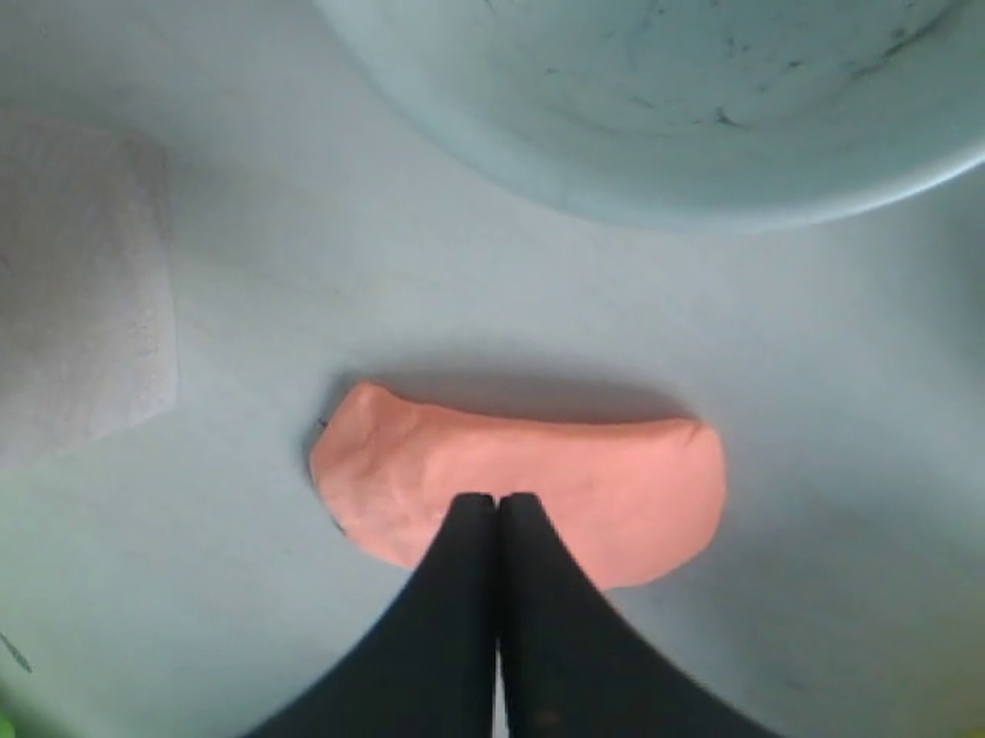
Which way should I jog the tool to line it up with the clay at pixel (614, 468), left or right?
=> right
Is the clay at pixel (614, 468) still farther away than 2.1 inches along the line the tool tip is pointing?
=> no
